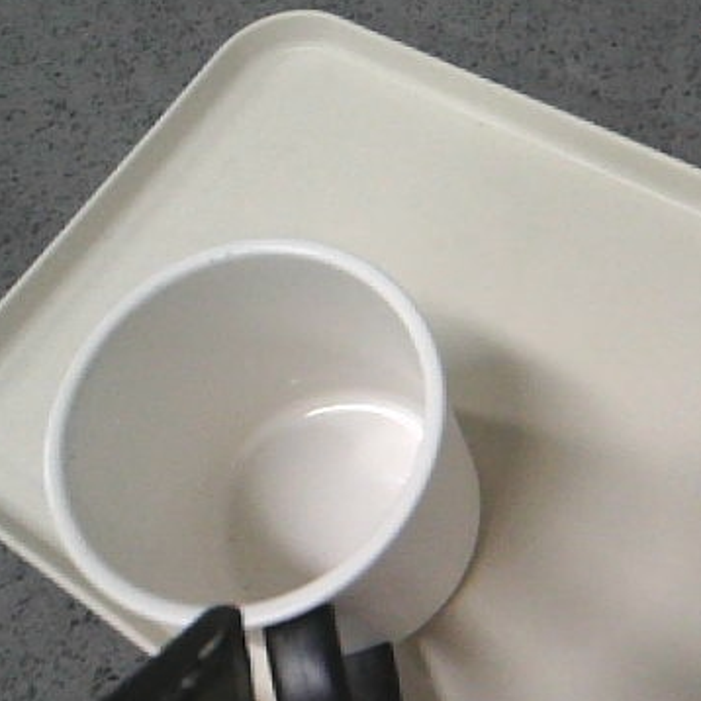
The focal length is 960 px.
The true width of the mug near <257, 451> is 11.5 cm.
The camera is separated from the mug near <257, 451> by 31.4 cm.
